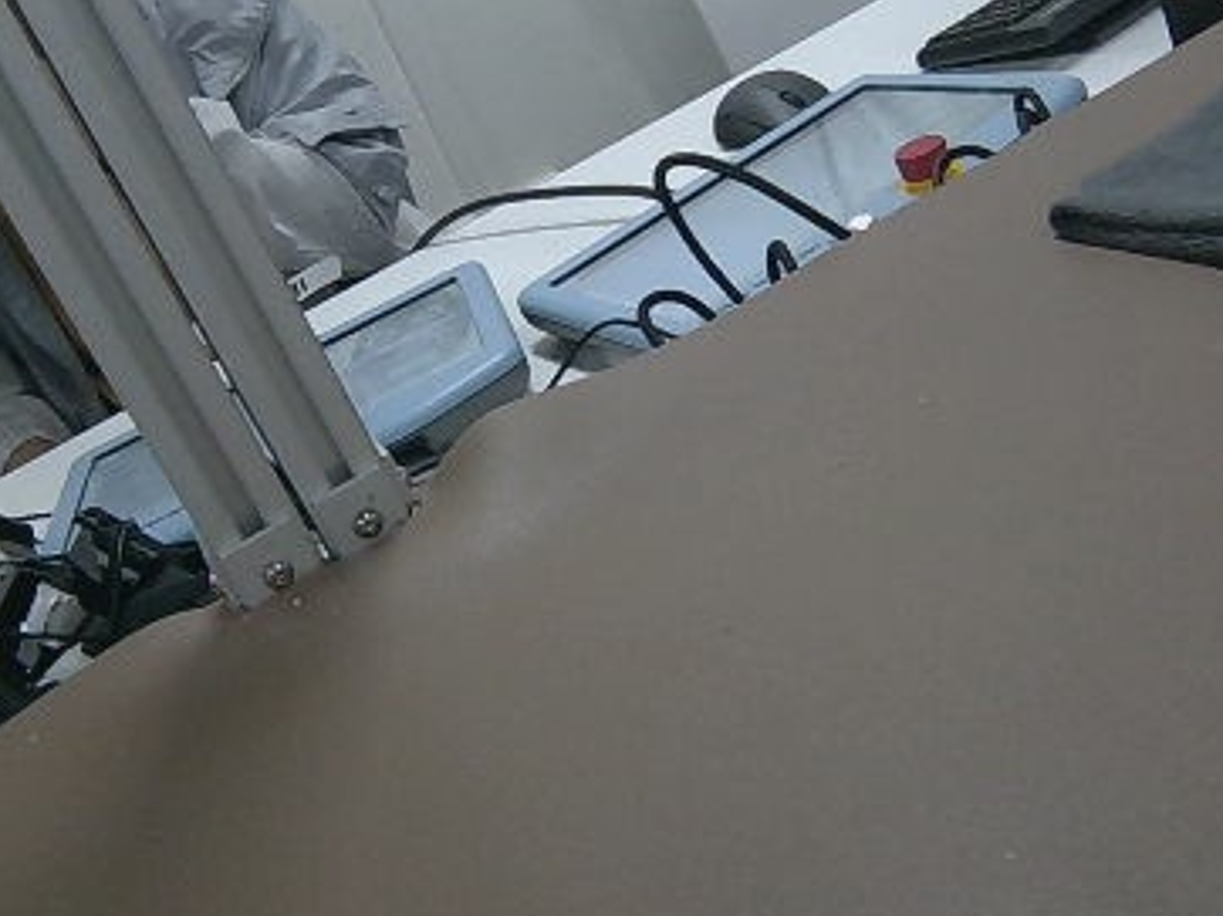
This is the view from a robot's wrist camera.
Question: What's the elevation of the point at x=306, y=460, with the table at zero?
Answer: 3.9 cm

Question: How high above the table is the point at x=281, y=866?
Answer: 0.0 cm

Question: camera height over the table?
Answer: 21.1 cm

